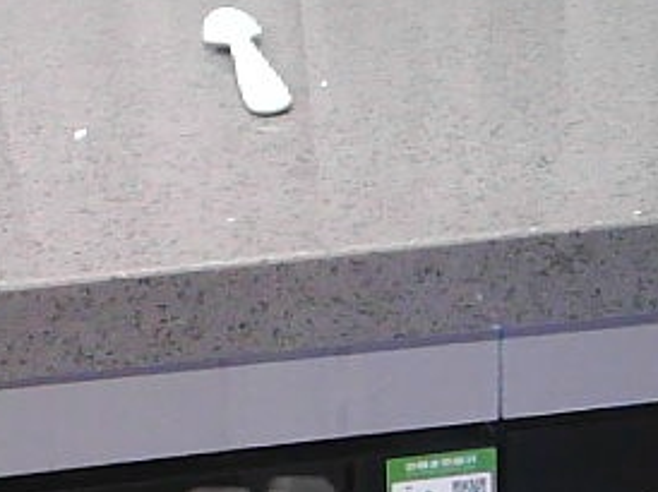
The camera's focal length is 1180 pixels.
How far does the spot at x=246, y=402 lie from the point of view of this shot?
46.1 cm.
So how far is the spot at x=625, y=253 from the spot at x=246, y=402?
15.1 cm.
How far away does the spot at x=294, y=236 sit from the point where this was shot?
44.0 cm.
